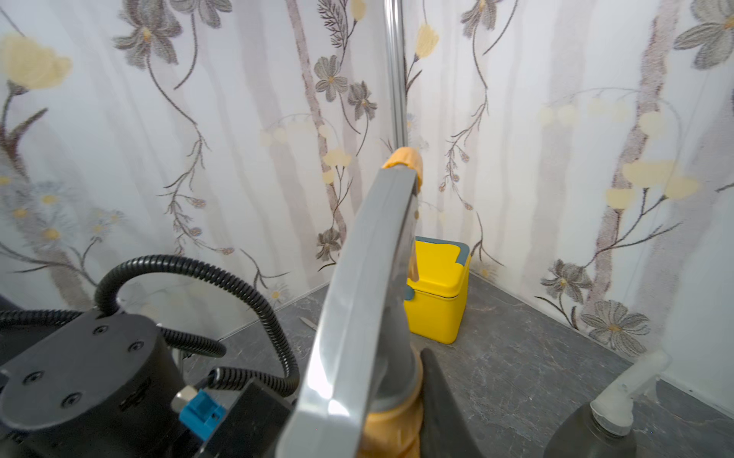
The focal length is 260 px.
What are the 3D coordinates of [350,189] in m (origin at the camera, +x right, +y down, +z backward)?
(-0.065, -0.095, -0.786)

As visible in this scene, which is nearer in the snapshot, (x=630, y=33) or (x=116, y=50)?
(x=630, y=33)

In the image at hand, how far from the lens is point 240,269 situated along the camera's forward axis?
0.685 metres

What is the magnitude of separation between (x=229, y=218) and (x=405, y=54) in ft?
2.052

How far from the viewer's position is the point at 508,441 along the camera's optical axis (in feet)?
1.255

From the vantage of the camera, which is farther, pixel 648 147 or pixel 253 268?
pixel 253 268

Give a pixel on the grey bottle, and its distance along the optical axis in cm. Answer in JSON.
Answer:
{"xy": [588, 431], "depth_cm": 28.7}

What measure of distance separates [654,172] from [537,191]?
175 mm

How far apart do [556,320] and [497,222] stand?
0.233 meters

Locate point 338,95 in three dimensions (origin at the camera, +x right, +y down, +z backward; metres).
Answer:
(-0.088, -0.311, -0.681)

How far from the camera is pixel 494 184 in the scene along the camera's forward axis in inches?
24.68

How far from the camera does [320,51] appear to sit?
0.625 m

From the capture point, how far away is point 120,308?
0.151 m

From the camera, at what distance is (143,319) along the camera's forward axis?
14.4 cm

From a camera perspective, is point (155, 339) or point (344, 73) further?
point (344, 73)

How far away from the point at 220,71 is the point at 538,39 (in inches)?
24.50

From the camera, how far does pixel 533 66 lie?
49.4 cm

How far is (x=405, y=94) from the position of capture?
0.771m
